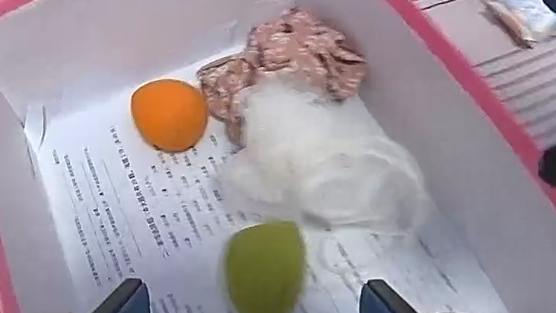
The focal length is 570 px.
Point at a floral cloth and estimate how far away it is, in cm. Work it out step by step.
Position in the image: (300, 59)
Opposite edges: (205, 94), (350, 42)
Apparent size = √((350 − 205)² + (94 − 42)²) = 154 px
Actual size ≈ 8.8 cm
Depth = focal length × actual size / apparent size = 570 × 8.8 / 154 = 32.6 cm
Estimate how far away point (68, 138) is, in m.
0.35
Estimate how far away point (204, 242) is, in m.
0.31
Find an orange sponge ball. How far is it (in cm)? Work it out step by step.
Position in the image: (168, 113)
Opposite edges: (133, 123), (208, 108)
Apparent size = √((208 − 133)² + (123 − 108)²) = 76 px
Actual size ≈ 4.4 cm
Depth = focal length × actual size / apparent size = 570 × 4.4 / 76 = 33.0 cm
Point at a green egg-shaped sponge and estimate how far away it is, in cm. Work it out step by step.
Position in the image: (265, 276)
Opposite edges: (223, 278), (304, 278)
Apparent size = 304 − 223 = 81 px
Actual size ≈ 3.8 cm
Depth = focal length × actual size / apparent size = 570 × 3.8 / 81 = 26.7 cm
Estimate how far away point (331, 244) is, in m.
0.29
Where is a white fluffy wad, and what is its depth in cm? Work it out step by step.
Position in the image: (322, 154)
Opposite edges: (244, 143), (424, 181)
Apparent size = √((424 − 244)² + (181 − 143)²) = 184 px
Actual size ≈ 9.3 cm
Depth = focal length × actual size / apparent size = 570 × 9.3 / 184 = 28.8 cm
